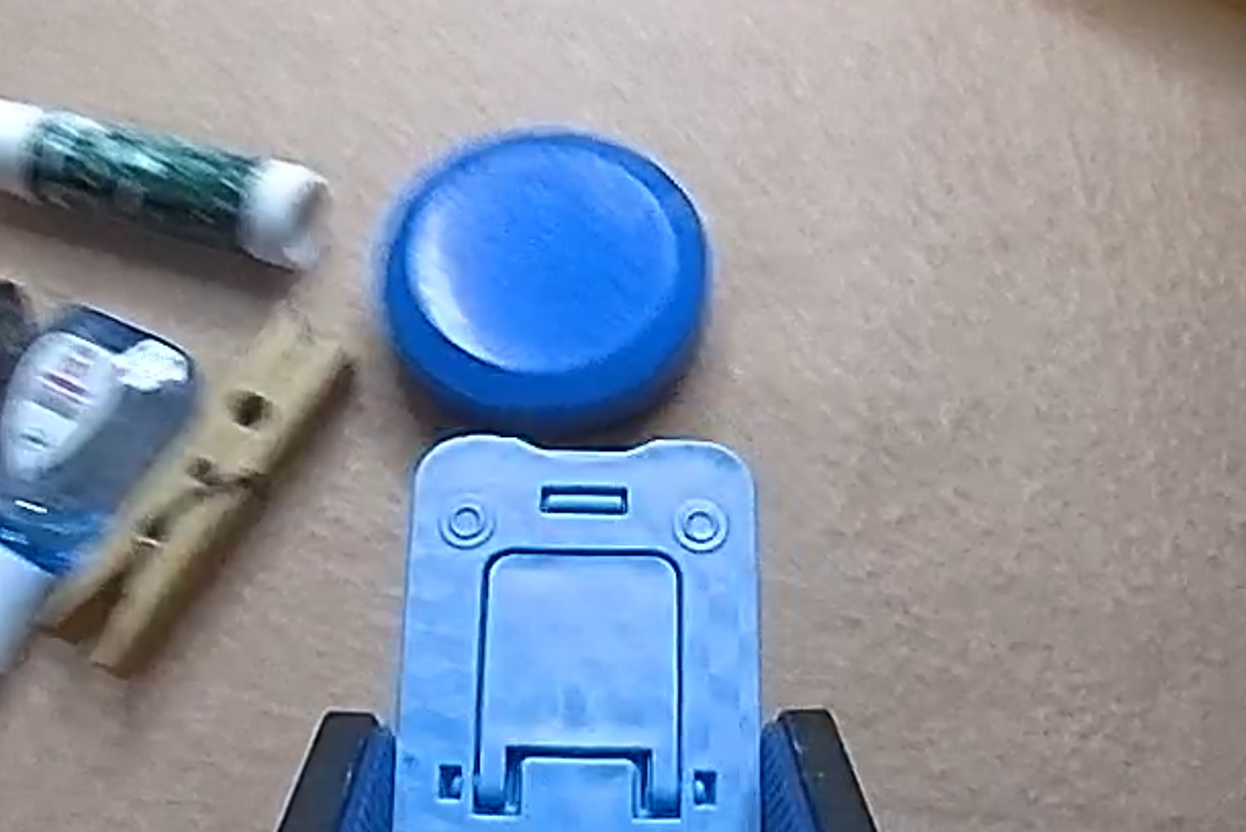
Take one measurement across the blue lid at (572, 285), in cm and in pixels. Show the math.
Real span ≈ 4.9 cm
Edge pixels: (378, 285), (707, 285)
Span in the image = 707 - 378 = 329 px
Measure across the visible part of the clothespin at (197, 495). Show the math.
Real span ≈ 5.7 cm
Edge pixels: (92, 639), (318, 331)
Span in the image = √((318 - 92)² + (639 - 331)²) = 382 px
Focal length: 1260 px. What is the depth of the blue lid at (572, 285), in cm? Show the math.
Depth = focal length · real span / span in the image = 1260 · 4.9 / 329 = 18.8 cm
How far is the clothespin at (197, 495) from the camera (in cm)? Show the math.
Depth = focal length · real span / span in the image = 1260 · 5.7 / 382 = 18.8 cm
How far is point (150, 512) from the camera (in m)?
0.173
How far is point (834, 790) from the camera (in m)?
0.104
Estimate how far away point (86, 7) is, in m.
0.230
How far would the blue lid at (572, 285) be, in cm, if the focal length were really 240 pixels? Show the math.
Depth = focal length · real span / span in the image = 240 · 4.9 / 329 = 3.6 cm
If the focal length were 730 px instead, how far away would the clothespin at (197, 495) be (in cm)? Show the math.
Depth = focal length · real span / span in the image = 730 · 5.7 / 382 = 10.9 cm
